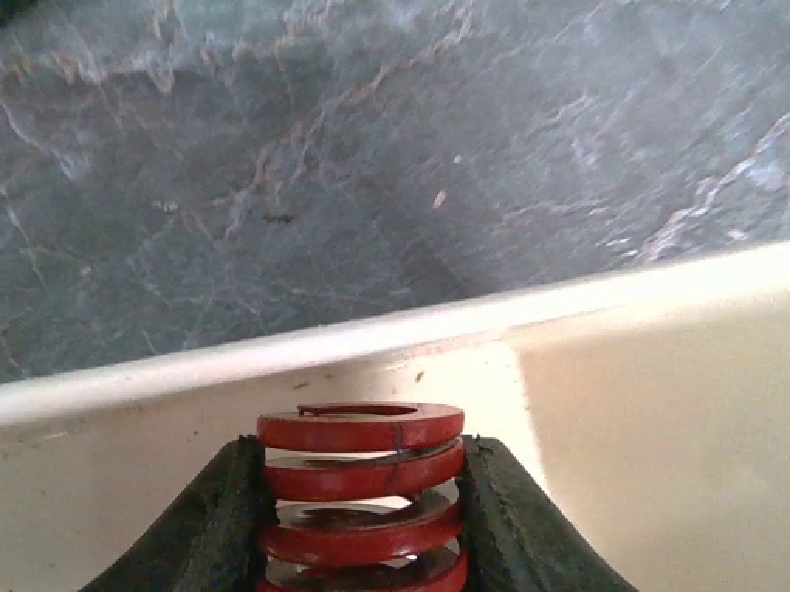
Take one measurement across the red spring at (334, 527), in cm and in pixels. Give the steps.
Physical size ≈ 2.6 cm
Edges: (265, 527), (460, 527)
Size in the image = 460 − 265 = 195 px
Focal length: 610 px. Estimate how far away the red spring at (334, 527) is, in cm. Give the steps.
Depth = focal length × physical size / size in the image = 610 × 2.6 / 195 = 8.1 cm
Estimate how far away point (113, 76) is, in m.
0.122
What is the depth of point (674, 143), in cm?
14.6
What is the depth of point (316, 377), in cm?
11.9
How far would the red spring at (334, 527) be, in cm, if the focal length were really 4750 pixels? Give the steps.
Depth = focal length × physical size / size in the image = 4750 × 2.6 / 195 = 63.3 cm
